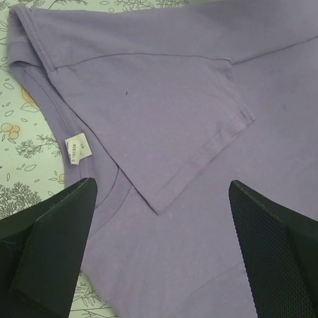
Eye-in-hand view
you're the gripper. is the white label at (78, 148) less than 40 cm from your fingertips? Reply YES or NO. YES
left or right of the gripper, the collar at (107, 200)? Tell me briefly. Left, I think.
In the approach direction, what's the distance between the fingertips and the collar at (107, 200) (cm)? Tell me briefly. Around 6.5 cm forward.
